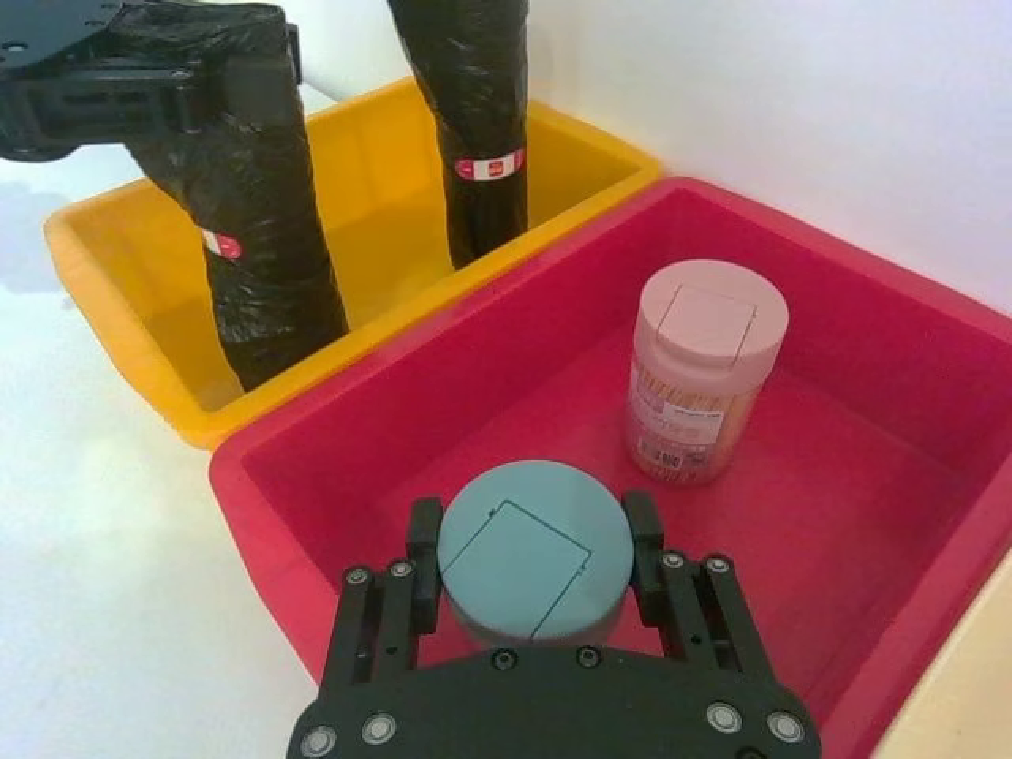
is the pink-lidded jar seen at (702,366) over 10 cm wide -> No.
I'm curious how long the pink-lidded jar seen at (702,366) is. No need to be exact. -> 9 cm.
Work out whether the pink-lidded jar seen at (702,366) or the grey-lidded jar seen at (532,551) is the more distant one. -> The pink-lidded jar.
